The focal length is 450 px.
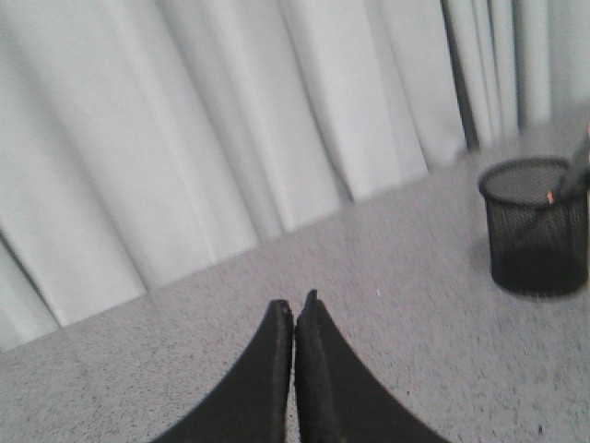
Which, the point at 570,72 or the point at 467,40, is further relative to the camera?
the point at 570,72

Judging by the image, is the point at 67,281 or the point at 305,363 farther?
the point at 67,281

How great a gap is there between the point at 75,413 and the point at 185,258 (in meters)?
0.225

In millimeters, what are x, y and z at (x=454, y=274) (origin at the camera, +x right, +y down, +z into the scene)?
(163, 73, 467)

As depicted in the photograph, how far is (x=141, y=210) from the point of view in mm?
568

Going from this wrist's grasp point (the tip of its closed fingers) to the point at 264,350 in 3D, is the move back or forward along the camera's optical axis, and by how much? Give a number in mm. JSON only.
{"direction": "back", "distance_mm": 30}

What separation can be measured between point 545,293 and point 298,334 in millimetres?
379

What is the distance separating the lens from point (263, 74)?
0.543 metres

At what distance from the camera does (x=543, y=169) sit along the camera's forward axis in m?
0.422

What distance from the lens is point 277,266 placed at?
0.558 m

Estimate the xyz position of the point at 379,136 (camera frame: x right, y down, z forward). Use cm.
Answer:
(11.7, -9.4, 63.7)

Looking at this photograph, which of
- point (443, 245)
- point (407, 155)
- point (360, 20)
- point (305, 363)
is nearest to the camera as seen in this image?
point (305, 363)

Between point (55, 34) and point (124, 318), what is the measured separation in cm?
31.9

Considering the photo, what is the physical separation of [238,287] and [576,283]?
34.3 centimetres

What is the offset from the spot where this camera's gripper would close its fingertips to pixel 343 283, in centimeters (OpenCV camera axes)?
(5.2, 5.5, 37.9)

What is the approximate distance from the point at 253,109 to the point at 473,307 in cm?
32.7

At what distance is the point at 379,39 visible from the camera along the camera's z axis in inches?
23.01

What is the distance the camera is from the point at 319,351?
0.086 meters

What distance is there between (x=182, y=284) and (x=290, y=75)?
29.6 centimetres

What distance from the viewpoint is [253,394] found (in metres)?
0.072

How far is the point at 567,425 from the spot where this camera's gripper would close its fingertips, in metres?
0.282

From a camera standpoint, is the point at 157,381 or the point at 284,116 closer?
the point at 157,381

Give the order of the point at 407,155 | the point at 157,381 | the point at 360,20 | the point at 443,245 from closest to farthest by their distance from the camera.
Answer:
1. the point at 157,381
2. the point at 443,245
3. the point at 360,20
4. the point at 407,155

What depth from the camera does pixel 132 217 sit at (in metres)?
0.568

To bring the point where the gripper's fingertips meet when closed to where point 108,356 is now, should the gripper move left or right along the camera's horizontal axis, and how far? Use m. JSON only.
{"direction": "left", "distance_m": 0.194}

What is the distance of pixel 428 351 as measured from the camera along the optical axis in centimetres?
38.5

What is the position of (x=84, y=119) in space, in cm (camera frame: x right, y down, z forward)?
(-23.9, -9.5, 51.9)
